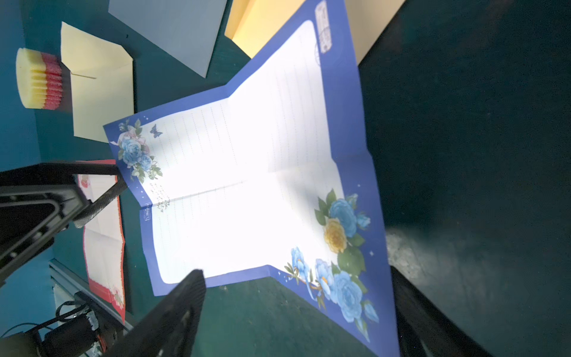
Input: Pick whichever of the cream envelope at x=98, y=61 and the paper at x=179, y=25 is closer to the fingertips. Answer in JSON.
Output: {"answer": "paper"}
